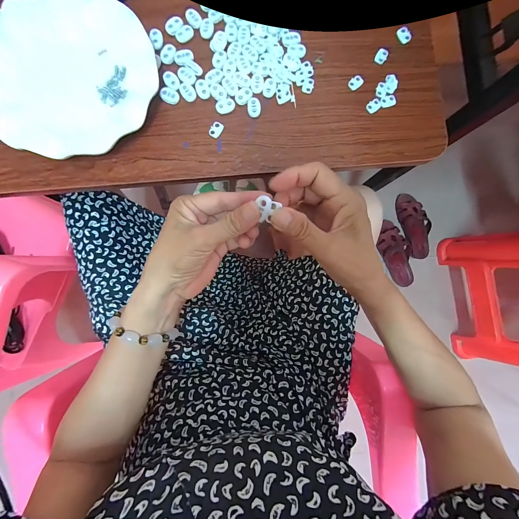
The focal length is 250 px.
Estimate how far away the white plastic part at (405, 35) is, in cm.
31.7
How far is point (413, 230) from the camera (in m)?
0.800
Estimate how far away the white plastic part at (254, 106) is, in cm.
30.1
